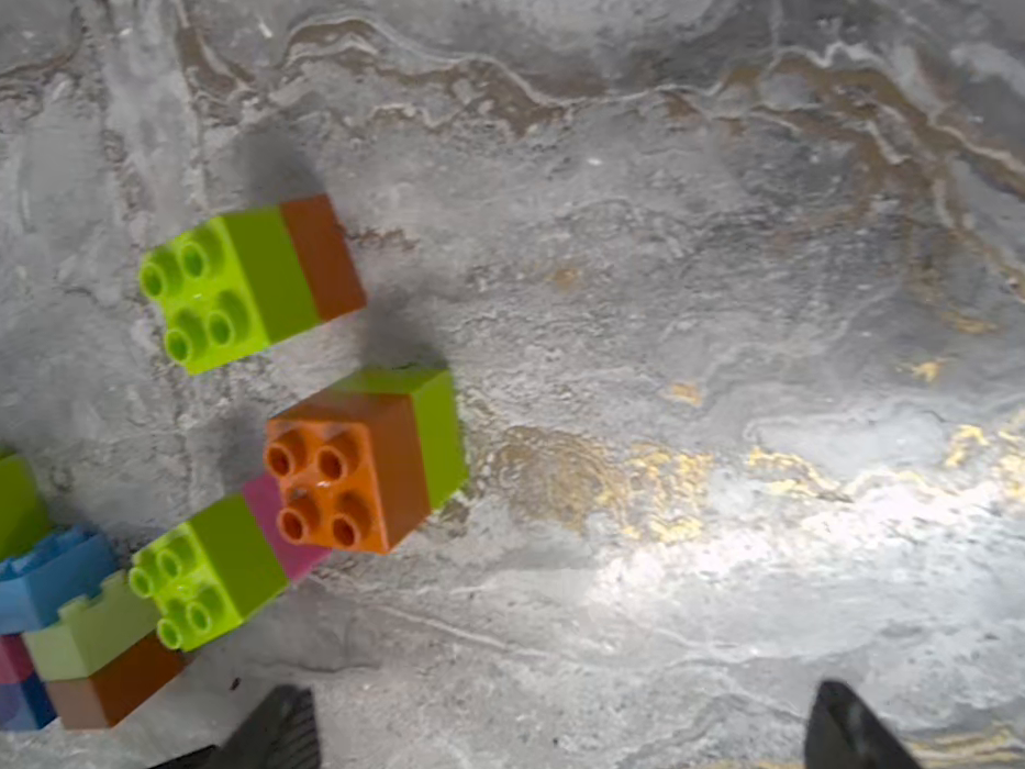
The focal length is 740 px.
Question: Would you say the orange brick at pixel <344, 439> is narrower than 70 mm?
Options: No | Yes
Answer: Yes

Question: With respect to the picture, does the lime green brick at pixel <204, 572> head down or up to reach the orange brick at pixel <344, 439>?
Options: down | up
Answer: up

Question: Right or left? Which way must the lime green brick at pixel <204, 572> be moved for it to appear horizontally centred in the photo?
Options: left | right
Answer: right

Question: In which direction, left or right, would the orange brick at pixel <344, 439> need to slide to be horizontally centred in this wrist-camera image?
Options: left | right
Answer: right

